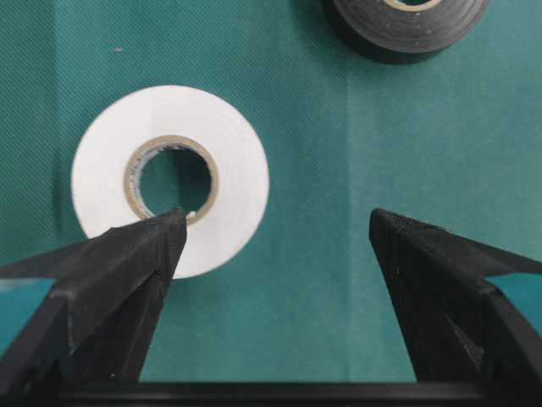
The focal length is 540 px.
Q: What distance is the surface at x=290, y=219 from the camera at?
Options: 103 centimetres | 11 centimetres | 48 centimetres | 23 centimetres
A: 23 centimetres
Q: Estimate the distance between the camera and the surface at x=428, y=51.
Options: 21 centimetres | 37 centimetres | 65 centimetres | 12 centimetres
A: 21 centimetres
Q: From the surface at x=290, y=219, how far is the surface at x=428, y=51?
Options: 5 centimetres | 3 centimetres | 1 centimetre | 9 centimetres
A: 9 centimetres
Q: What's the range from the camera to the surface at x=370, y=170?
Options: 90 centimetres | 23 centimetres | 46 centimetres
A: 23 centimetres
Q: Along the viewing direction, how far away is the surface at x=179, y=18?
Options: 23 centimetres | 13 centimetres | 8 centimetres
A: 23 centimetres
